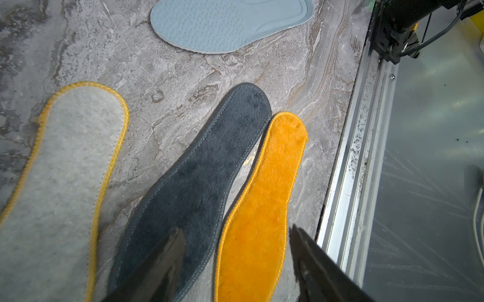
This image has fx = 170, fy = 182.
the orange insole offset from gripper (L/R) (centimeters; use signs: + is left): -2
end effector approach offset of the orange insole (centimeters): 6
